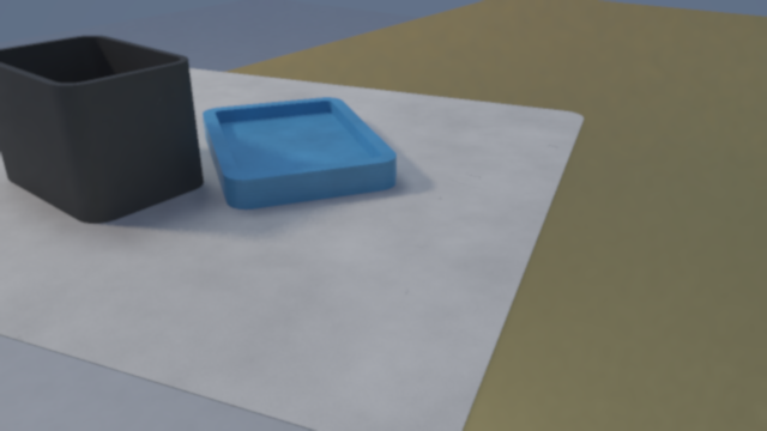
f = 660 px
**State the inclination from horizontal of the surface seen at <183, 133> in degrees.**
90

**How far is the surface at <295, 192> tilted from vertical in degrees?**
0

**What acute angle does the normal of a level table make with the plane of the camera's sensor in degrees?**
27

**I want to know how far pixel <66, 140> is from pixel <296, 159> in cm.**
13

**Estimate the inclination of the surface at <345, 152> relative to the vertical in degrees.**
90

